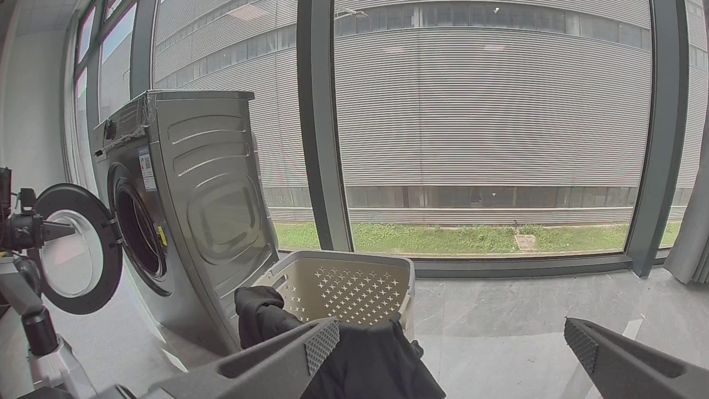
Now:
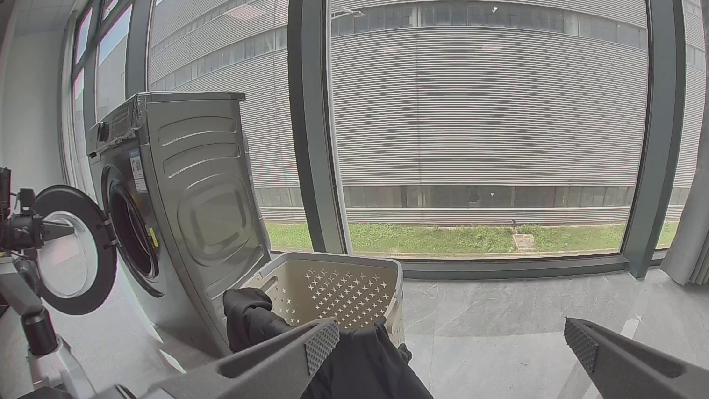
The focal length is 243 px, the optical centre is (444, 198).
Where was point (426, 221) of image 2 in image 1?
[428, 221]
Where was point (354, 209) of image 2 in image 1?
[357, 209]
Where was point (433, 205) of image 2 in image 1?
[434, 205]
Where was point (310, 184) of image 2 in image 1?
[318, 183]
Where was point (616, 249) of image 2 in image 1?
[619, 249]
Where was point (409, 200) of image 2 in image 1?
[411, 200]
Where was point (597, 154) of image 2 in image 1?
[600, 153]
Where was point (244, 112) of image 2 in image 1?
[250, 112]
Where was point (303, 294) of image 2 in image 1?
[312, 292]
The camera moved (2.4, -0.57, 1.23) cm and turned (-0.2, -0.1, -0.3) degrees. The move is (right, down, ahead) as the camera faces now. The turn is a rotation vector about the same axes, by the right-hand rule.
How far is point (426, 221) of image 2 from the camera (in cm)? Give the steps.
Match in image 1: (428, 221)
Lens distortion: small
Without the rotation = (428, 221) rotated by (0.2, 0.1, 0.3) degrees = (428, 220)
Parallax in x = 428 − 426 = 2 px, too small to triangulate
Depth ≈ 107.6 cm
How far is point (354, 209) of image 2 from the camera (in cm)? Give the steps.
Match in image 1: (357, 209)
Lens distortion: small
Without the rotation = (357, 209) rotated by (0.2, 0.1, 0.3) degrees = (357, 208)
Parallax in x = 357 − 354 = 3 px, too small to triangulate
Depth ≈ 106.8 cm
